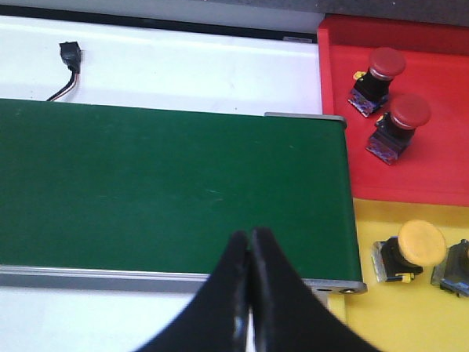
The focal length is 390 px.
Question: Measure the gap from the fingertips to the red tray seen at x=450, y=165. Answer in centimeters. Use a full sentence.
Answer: The distance separating the red tray seen at x=450, y=165 from the fingertips is 38 centimeters.

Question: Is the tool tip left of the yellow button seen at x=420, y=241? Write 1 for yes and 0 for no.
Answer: 1

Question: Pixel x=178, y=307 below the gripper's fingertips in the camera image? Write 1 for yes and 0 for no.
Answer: 1.

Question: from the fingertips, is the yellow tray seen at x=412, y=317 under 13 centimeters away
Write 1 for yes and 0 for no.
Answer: 0

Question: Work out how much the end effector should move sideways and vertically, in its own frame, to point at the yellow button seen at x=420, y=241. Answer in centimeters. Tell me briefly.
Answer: Shift 13 centimeters right and 10 centimeters down.

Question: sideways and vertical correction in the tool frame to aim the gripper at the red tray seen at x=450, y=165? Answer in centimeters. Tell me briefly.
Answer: Shift 21 centimeters right and 9 centimeters down.

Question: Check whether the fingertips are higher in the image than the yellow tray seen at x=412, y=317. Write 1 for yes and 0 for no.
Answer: 1.

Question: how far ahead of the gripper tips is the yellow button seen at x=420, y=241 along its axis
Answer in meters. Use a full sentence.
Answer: Measured along the approach axis, the fingertips are short of the yellow button seen at x=420, y=241 by 0.16 meters.

